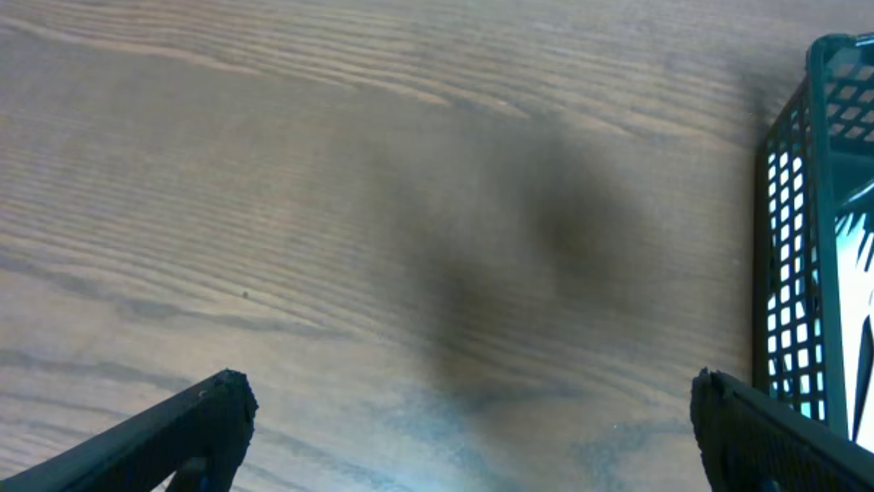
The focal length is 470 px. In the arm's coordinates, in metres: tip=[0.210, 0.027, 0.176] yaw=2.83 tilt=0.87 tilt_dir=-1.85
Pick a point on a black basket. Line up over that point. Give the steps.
Black basket: at (842, 158)
Spot straight below the gripper: (475, 425)
Error right in the image: about 0.250 m
Error up in the image: about 0.169 m
Image right, in the arm's axes = (cos(yaw), sin(yaw)) = (cos(2.83), sin(2.83)) = (-0.952, 0.307)
Image up, in the arm's axes = (-sin(yaw), cos(yaw)) = (-0.307, -0.952)
Move = error right * image right + error up * image up = 0.250 * (-0.952, 0.307) + 0.169 * (-0.307, -0.952) = (-0.290, -0.084) m
Target = tip + move = (0.210, 0.027) + (-0.290, -0.084) = (-0.080, -0.057) m
Length of the move = sqrt((-0.290)^2 + (-0.084)^2) = 0.302 m
Lined up already (within 0.02 m)? 0.302 >= 0.02, so no
